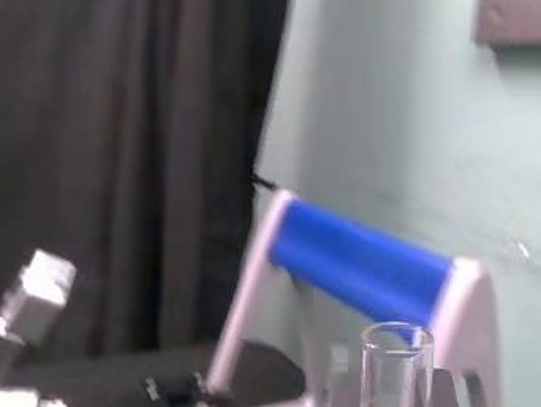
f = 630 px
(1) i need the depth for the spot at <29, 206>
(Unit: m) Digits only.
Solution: 1.282
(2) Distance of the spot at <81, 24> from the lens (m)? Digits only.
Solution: 1.227
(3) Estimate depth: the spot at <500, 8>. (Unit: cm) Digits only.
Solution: 84.3
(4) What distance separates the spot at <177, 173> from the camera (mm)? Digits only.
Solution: 1041
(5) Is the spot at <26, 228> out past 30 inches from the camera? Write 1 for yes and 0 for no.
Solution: 1
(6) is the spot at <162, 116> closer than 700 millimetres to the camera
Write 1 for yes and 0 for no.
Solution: 0
